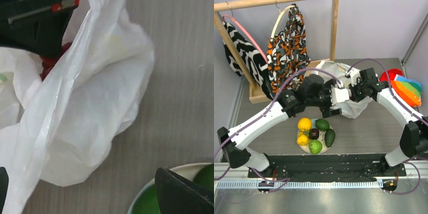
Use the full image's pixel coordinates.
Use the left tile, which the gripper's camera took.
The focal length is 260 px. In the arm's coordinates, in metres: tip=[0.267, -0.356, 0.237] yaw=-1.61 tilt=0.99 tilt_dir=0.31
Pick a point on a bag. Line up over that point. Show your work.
Bag: at (74, 116)
Where the gripper would land: (157, 161)
Error right in the picture ≈ -0.044 m
Error up in the picture ≈ 0.044 m
Picture right, in the arm's axes = (cos(yaw), sin(yaw)) = (cos(-1.61), sin(-1.61)) = (-0.039, -0.999)
Picture up, in the arm's axes = (-sin(yaw), cos(yaw)) = (0.999, -0.039)
Move = error right * picture right + error up * picture up = -0.044 * (-0.039, -0.999) + 0.044 * (0.999, -0.039) = (0.046, 0.042) m
Goal = tip + move = (0.267, -0.356) + (0.046, 0.042) = (0.313, -0.314) m
Distance to move = sqrt(0.046^2 + 0.042^2) = 0.062 m
Lined up to begin with (within 0.02 m)? 0.062 >= 0.02, so no
